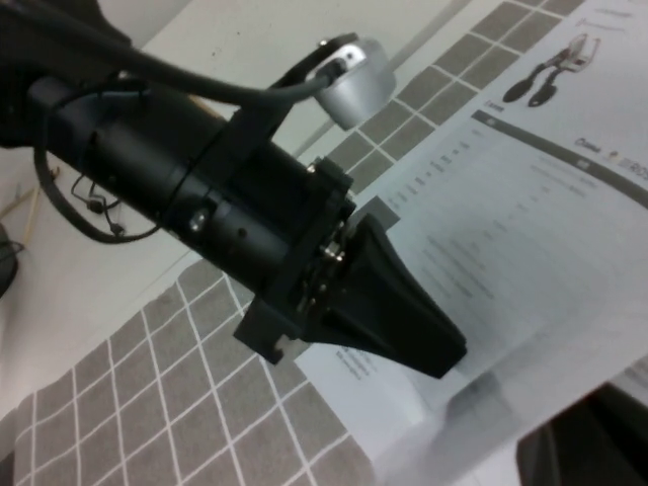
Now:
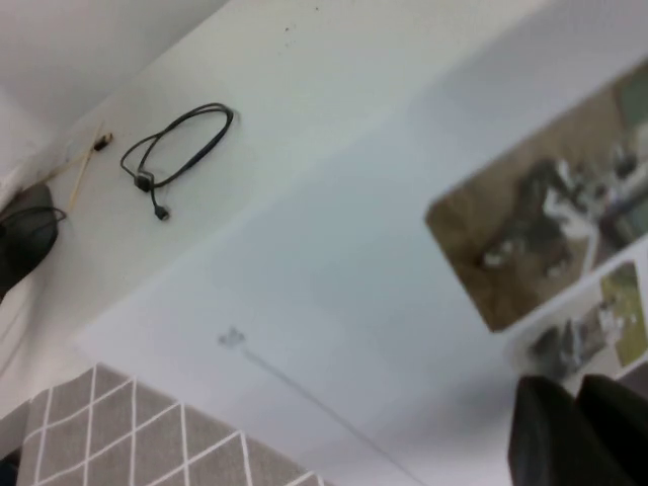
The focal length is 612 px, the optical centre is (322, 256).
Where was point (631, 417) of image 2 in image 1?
on the gripper
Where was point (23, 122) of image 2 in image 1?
out of view
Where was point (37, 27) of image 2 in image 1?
out of view
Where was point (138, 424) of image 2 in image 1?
[121, 405]
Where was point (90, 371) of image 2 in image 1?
[70, 371]
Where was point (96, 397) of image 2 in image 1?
[79, 392]
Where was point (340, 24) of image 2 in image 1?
[260, 47]
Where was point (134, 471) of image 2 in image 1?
[122, 442]
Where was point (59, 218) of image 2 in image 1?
[17, 250]
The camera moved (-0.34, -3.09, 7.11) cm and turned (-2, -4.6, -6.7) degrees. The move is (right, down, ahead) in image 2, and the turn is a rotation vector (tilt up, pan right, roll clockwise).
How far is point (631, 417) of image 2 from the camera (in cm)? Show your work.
Match in image 1: it moves with the camera, so can't triangulate
Depth by eye ~ 9.7 cm
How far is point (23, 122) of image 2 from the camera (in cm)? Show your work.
Match in image 1: out of view, so can't triangulate
Depth by eye ~ 90.3 cm
